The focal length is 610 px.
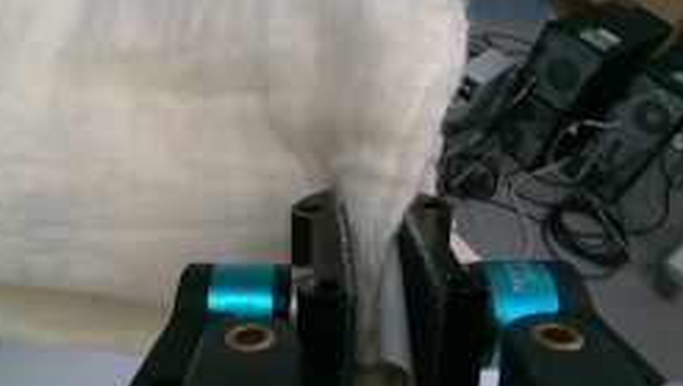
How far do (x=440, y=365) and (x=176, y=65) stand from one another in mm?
85

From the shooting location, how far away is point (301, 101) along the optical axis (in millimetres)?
118

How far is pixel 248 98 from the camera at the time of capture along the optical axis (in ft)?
0.41

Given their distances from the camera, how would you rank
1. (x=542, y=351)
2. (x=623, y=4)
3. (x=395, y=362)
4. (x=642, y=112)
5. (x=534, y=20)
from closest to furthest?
(x=542, y=351) < (x=395, y=362) < (x=642, y=112) < (x=623, y=4) < (x=534, y=20)

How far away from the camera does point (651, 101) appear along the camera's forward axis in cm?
146.8

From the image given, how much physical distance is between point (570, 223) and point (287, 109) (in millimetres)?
1528

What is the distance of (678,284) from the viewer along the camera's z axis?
1433 millimetres

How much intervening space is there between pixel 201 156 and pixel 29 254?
0.135 feet

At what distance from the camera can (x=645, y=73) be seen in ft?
4.80

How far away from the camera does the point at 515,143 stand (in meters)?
1.64

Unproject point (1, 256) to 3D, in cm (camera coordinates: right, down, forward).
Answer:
(-7.1, 1.3, 12.1)

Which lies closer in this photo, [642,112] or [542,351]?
[542,351]

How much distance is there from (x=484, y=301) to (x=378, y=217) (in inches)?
1.07

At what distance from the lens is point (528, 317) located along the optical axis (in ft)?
0.24

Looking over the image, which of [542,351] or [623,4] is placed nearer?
[542,351]

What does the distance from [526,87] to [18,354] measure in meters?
1.46

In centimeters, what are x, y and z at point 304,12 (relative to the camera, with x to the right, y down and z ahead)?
(-0.7, -3.5, 11.8)

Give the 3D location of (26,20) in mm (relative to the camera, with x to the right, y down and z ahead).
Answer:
(-73, -40, 136)

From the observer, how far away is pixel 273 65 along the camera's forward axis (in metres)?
0.12

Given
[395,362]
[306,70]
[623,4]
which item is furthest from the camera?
[623,4]

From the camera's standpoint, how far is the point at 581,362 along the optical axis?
0.07 metres

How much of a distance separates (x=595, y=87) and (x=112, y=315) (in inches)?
59.89

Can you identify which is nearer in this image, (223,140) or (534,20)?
(223,140)
